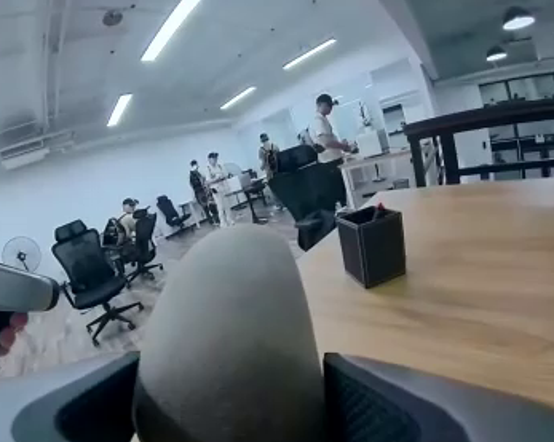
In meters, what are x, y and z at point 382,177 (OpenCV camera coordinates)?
(2.505, -1.020, 5.631)

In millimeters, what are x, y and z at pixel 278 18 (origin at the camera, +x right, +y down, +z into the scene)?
(178, -3887, 3937)

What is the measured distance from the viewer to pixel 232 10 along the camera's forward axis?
324.9 centimetres

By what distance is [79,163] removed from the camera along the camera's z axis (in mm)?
4143

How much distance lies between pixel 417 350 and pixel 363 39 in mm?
6219

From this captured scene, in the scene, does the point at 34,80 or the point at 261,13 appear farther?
the point at 261,13

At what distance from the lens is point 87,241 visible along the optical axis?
2.034 m

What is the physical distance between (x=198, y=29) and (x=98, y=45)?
1.689 metres

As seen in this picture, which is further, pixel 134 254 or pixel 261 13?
pixel 261 13

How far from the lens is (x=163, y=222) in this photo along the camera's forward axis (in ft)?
17.917

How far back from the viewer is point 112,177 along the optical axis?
4628mm

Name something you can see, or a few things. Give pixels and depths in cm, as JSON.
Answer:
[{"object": "small black box", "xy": [369, 248], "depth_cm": 40.0}]

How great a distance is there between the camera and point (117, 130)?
4.476 metres

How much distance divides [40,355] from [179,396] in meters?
3.138

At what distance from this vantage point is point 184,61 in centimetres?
415.4

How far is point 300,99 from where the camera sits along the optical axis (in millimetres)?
5778

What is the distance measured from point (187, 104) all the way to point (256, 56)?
2.079 meters

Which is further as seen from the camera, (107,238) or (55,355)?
(107,238)
